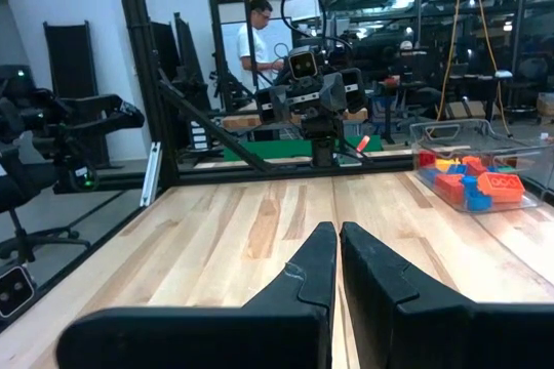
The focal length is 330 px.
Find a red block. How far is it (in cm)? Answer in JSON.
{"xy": [449, 188], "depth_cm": 58.1}
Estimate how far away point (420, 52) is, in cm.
407.8
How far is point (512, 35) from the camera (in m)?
4.341
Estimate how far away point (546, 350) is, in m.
0.036
